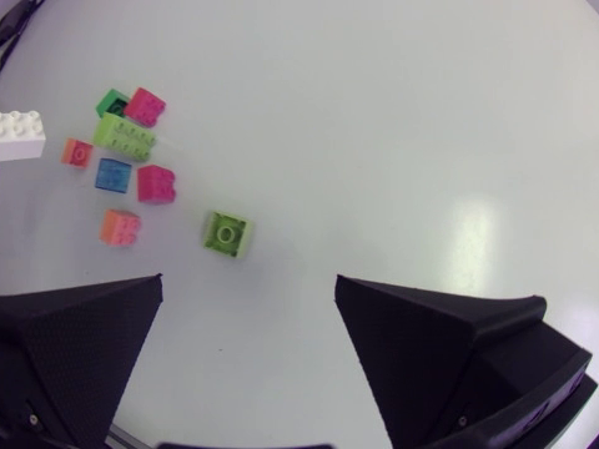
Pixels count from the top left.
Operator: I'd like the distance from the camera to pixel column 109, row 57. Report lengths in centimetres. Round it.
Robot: 27 cm.
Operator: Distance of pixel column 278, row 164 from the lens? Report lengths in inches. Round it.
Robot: 9 in.
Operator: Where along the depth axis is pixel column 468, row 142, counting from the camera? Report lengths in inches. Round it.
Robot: 8 in.
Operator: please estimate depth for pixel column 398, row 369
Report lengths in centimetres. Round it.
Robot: 7 cm.
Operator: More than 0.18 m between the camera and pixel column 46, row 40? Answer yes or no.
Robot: Yes.
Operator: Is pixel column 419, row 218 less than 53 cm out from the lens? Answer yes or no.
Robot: Yes.
